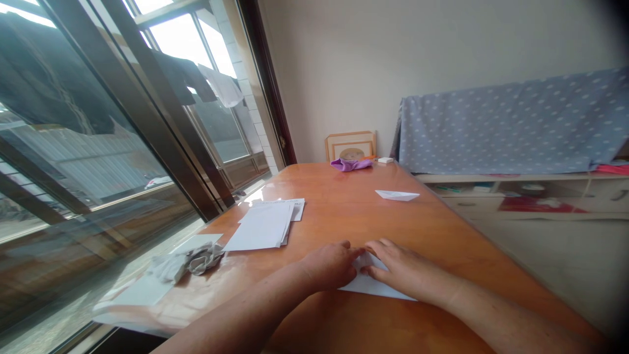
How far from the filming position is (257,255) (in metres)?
0.389

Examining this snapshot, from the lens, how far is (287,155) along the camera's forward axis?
147.5 cm

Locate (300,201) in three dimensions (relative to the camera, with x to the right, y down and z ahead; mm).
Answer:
(-63, 105, 620)

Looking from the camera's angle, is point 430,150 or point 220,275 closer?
point 220,275

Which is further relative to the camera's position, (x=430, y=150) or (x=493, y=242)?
(x=430, y=150)

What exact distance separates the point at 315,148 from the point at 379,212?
127.1 cm

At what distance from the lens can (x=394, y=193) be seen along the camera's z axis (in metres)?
0.566

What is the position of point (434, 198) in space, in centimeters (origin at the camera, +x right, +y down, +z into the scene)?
(41.5, 8.1, 55.2)

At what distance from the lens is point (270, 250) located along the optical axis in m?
0.399

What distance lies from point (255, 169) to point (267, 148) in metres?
2.266

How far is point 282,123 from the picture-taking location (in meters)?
1.330

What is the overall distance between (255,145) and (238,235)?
3350 millimetres

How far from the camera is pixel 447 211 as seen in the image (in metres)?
0.468

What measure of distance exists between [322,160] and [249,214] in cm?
122.1

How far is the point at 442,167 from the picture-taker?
1.325 metres

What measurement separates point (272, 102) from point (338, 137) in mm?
691

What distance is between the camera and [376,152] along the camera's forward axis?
154.6 centimetres

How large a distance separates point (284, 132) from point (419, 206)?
1.252 metres

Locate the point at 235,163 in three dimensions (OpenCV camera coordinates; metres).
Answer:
(-1.520, -0.463, 2.948)

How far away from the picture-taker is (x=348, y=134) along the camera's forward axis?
1.551 m
